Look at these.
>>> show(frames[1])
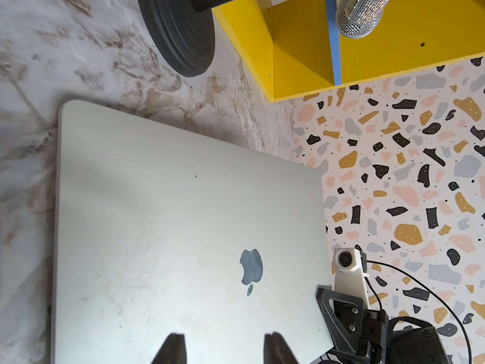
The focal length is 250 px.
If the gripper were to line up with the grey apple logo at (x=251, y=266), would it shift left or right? right
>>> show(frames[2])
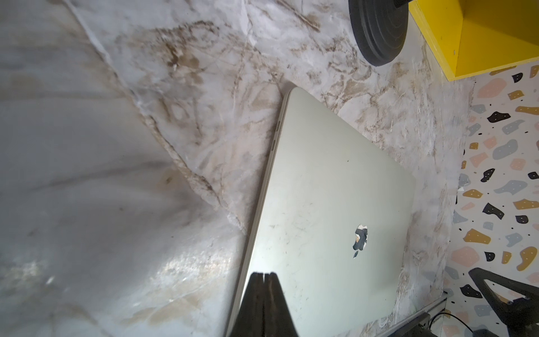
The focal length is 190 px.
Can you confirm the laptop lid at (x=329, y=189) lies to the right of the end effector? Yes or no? yes
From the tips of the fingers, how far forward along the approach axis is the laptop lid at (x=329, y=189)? 10.1 centimetres
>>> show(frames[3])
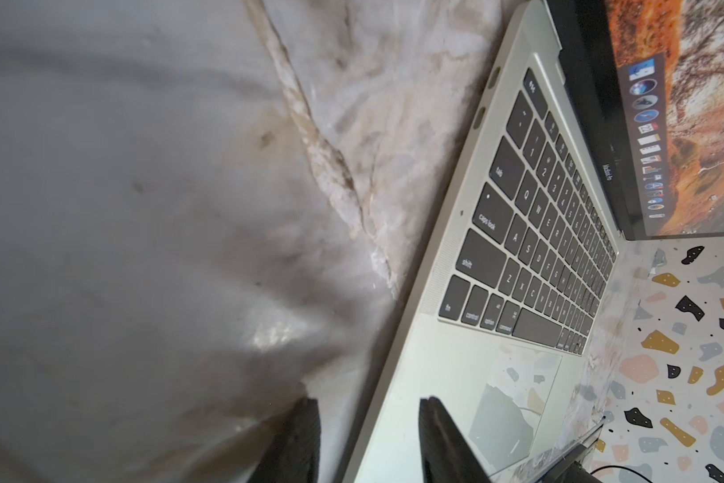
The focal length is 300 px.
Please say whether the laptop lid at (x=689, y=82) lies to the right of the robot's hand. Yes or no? yes
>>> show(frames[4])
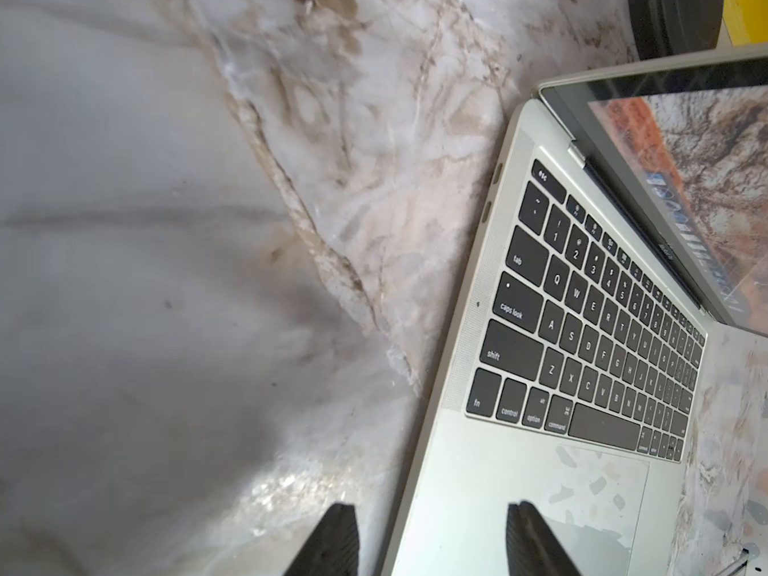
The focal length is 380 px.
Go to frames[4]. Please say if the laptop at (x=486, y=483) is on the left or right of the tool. right
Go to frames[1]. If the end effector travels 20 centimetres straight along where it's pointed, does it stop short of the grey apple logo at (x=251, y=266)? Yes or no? no
